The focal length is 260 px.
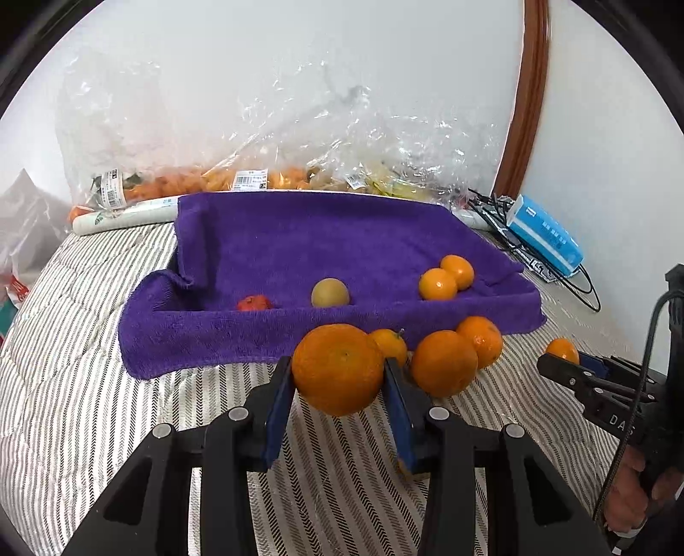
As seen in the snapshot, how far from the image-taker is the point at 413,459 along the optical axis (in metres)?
0.064

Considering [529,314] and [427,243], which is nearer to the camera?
[529,314]

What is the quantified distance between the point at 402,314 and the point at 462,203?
32.1 cm

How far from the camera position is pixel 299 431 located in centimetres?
13.1

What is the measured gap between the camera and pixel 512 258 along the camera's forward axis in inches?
14.27

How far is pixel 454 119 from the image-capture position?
0.449m

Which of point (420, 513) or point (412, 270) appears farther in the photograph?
point (412, 270)

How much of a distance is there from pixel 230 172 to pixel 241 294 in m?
0.251

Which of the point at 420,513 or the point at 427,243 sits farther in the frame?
the point at 427,243

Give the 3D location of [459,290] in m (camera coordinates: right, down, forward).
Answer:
(0.122, -0.007, 0.243)

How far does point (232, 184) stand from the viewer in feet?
1.113

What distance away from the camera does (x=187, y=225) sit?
0.679 feet

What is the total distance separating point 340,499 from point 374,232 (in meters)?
0.281

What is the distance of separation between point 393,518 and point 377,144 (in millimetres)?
455

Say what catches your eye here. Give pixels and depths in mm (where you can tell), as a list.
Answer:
- purple towel (321, 240): 280 mm
- big orange (338, 369): 99 mm
- greenish round fruit (329, 293): 183 mm
- striped bed (86, 406)
- little red fruit (253, 303): 165 mm

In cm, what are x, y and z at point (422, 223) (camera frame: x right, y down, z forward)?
(11.7, -10.1, 34.1)

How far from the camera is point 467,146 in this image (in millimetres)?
427

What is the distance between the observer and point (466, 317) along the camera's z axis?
18.4 centimetres
